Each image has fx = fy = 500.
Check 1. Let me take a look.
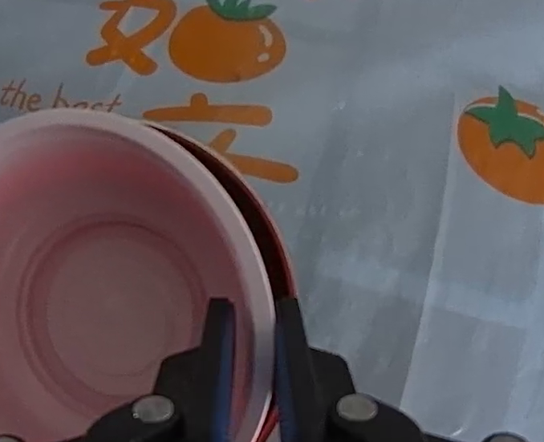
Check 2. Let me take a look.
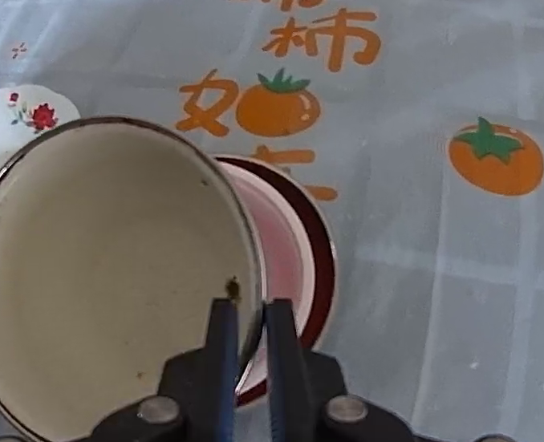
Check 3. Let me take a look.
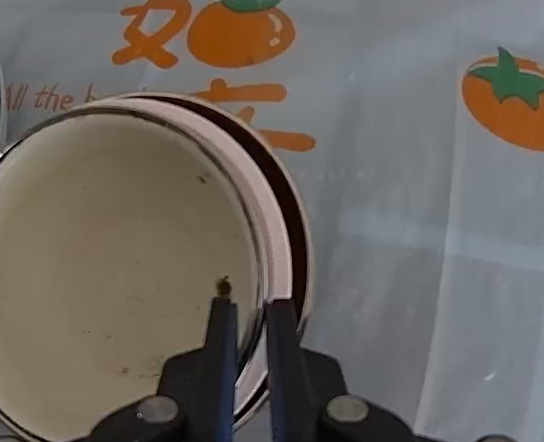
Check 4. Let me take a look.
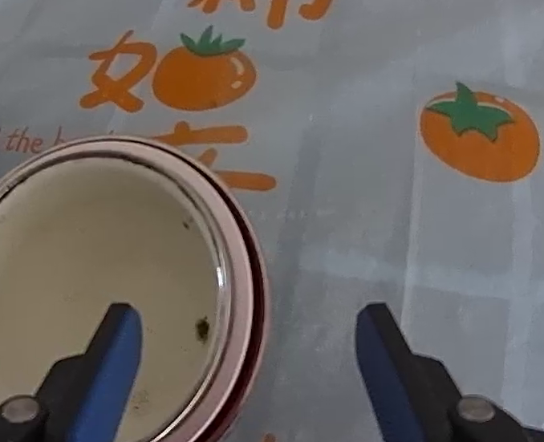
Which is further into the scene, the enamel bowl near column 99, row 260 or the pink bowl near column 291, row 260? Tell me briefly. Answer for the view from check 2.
That would be the pink bowl.

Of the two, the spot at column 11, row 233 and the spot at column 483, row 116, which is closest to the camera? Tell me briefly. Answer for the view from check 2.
The spot at column 11, row 233 is the nearer one.

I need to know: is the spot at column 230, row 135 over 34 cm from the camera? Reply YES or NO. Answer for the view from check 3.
NO.

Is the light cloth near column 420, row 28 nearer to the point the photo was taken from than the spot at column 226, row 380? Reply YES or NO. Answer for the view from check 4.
NO.

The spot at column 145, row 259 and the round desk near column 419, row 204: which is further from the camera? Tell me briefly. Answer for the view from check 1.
My answer is the round desk near column 419, row 204.

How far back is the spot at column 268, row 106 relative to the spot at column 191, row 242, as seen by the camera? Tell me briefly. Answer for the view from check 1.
Around 6.4 cm, I think.

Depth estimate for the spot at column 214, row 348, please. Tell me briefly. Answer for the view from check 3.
10.1 cm from the camera.

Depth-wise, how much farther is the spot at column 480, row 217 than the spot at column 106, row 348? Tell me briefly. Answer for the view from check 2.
About 10.3 cm further away.

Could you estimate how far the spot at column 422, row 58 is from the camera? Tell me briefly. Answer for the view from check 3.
About 22.6 cm from the camera.

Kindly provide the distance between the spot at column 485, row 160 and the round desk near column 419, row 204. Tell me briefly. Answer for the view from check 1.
That's roughly 4.0 cm.

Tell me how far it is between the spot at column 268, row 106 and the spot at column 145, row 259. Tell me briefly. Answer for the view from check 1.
Roughly 9.3 cm in a straight line.

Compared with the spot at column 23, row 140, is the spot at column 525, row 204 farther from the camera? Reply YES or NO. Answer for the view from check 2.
NO.

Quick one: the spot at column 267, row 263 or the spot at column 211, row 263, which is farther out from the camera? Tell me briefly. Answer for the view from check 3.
The spot at column 211, row 263 is the more distant one.

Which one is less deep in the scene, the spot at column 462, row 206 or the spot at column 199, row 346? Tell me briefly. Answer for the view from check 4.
Looks like the spot at column 199, row 346.

